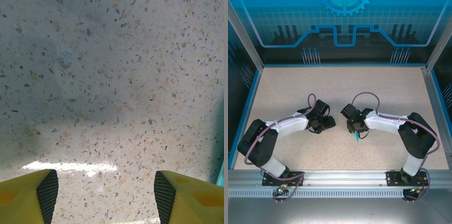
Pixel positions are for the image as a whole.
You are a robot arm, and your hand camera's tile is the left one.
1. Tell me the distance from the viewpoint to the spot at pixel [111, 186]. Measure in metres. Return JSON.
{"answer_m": 0.134}
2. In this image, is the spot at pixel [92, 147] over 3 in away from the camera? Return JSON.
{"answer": true}
